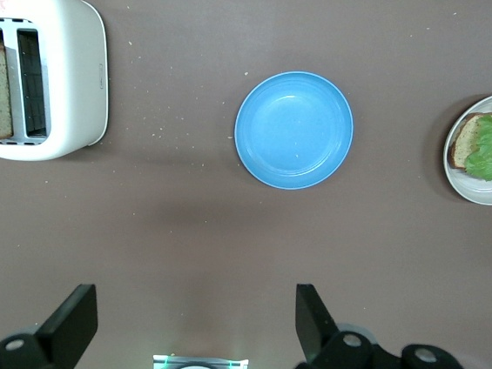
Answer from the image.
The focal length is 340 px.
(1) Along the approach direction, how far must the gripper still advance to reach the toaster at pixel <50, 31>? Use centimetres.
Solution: Roughly 24.8 centimeters ahead of the tips.
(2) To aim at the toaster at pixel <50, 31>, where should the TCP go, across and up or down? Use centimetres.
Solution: You'd go 18.8 centimeters to the left and 19.7 centimeters up.
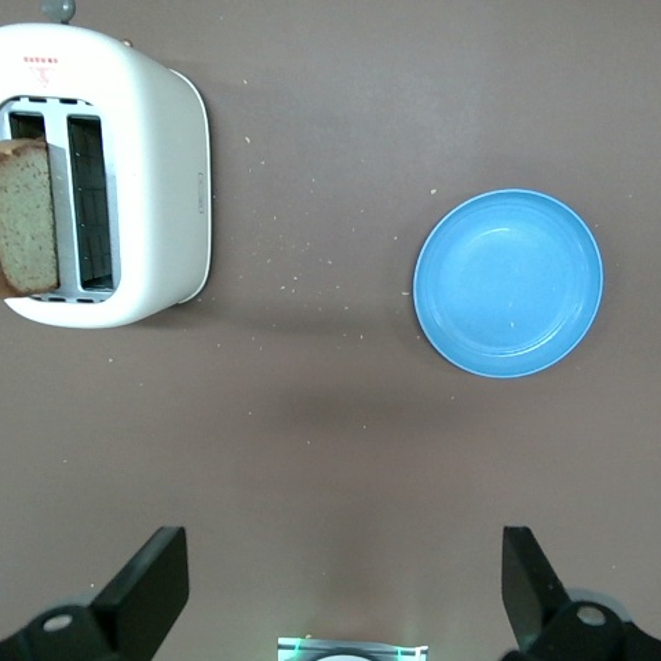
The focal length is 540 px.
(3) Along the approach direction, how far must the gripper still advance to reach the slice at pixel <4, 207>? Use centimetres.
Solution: Roughly 19.5 centimeters ahead of the tips.
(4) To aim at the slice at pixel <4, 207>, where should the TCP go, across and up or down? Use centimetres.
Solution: You'd go 23.7 centimeters to the left and 13.1 centimeters up.
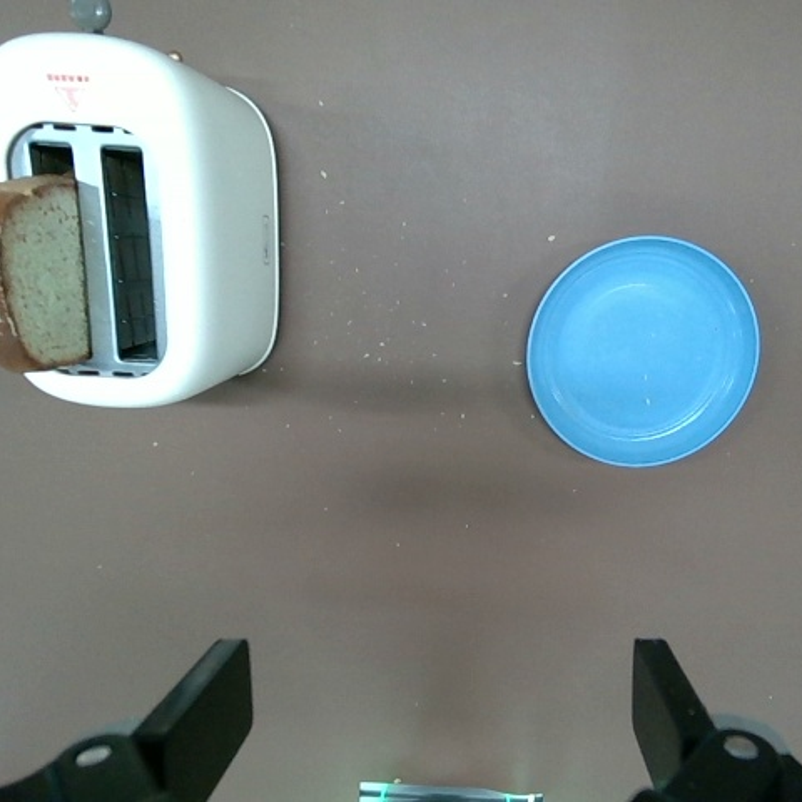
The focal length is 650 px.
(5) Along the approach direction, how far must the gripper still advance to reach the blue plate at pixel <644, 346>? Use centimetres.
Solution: Roughly 40.8 centimeters ahead of the tips.
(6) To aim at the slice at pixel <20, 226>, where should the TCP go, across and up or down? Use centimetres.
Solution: You'd go 23.6 centimeters to the left and 14.3 centimeters up.
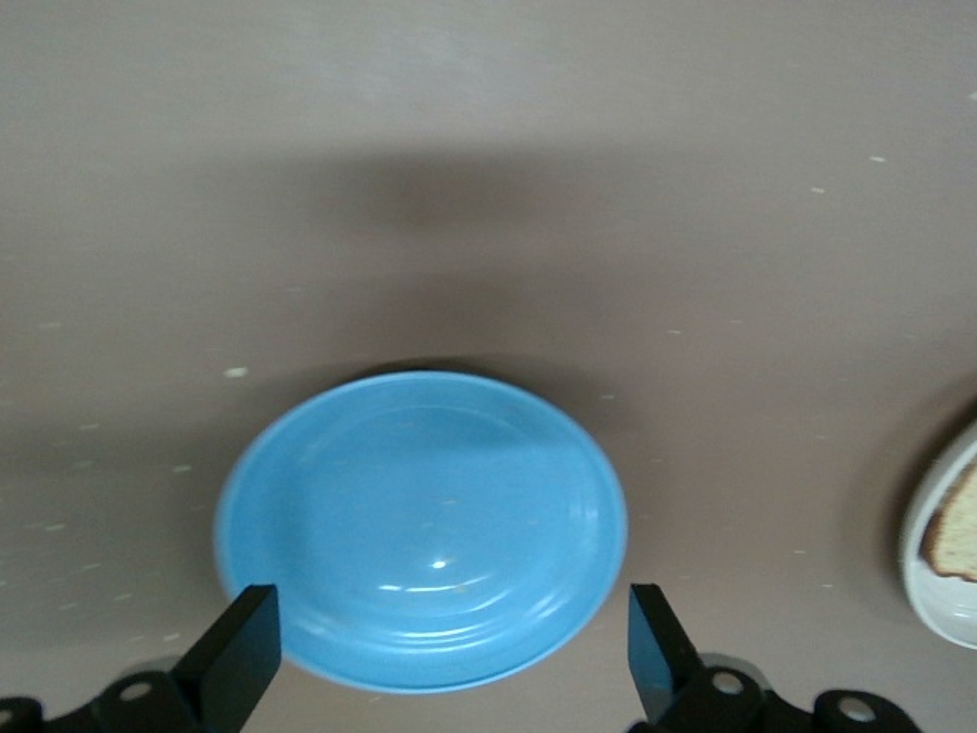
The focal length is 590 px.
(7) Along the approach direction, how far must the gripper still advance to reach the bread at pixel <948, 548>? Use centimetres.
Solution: Roughly 17.2 centimeters ahead of the tips.
